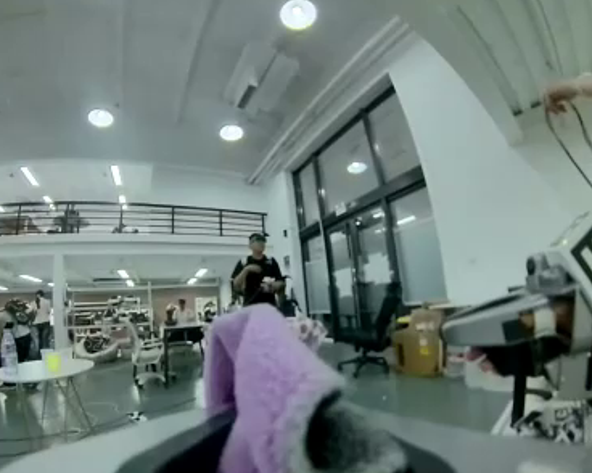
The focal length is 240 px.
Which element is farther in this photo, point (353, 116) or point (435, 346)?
point (353, 116)

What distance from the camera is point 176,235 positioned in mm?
5304

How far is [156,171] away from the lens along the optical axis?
5.928 m

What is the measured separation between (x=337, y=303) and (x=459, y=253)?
9.280ft

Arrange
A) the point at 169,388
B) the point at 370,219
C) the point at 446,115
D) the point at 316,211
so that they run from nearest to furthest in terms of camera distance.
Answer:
the point at 169,388 → the point at 446,115 → the point at 370,219 → the point at 316,211

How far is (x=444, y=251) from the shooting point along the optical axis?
293.8 cm

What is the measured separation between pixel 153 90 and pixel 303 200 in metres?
4.371

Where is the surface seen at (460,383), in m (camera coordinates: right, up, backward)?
(1.654, -1.347, -1.867)

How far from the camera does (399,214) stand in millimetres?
4048

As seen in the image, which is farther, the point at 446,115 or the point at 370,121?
the point at 370,121

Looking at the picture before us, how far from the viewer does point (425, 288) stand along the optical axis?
3518 mm

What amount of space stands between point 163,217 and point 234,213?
187.3 centimetres

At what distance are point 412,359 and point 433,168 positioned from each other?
2.477m

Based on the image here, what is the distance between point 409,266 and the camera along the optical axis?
12.478ft

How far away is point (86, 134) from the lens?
473.4 centimetres

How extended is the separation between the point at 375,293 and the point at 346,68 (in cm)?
405.4

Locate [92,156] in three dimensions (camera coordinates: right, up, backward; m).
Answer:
(-5.132, 2.301, -5.078)

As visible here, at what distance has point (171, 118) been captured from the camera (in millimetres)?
5426

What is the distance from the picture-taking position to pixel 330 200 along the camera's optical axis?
18.222 feet

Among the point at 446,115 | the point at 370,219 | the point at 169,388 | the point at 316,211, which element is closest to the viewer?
the point at 169,388

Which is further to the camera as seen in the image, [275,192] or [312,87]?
[275,192]

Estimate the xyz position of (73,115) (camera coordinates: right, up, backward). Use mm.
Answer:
(-4959, 3086, -4171)

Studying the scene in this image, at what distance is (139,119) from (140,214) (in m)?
2.356
